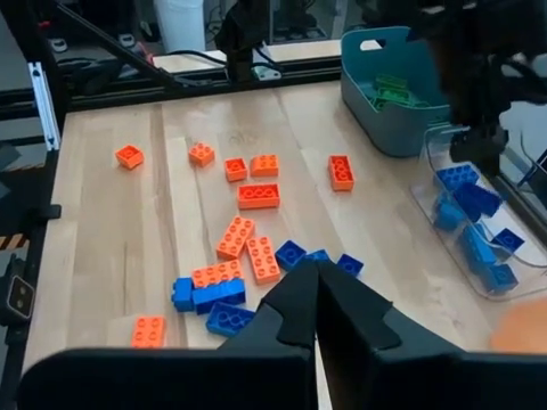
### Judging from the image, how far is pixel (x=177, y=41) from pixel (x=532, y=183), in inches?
It's about 82.9 inches.

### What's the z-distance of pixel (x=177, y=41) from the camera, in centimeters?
218.6 centimeters or so.

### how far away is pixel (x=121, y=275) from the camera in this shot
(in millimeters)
That's 503 millimeters.

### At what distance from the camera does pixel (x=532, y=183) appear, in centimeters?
Close to 56.3 centimeters.

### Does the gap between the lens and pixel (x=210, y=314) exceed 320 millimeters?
Yep.

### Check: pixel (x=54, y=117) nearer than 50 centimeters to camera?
Nope.

